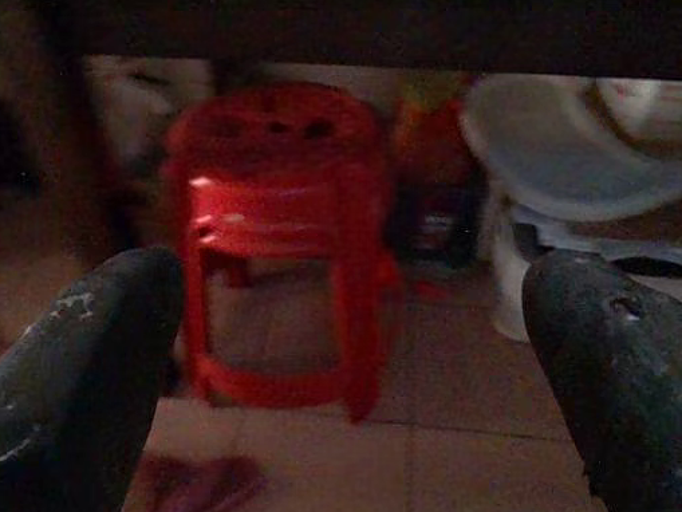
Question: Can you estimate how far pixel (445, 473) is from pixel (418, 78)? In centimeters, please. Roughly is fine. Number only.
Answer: 66

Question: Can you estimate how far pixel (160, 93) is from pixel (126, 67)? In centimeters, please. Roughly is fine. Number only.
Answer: 8

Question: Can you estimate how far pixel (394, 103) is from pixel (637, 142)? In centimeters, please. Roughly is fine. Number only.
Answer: 43

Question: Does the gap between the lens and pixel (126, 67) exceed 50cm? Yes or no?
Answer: yes

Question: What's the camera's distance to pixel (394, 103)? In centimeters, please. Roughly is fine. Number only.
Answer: 103

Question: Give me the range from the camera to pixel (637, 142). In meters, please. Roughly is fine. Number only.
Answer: 0.98

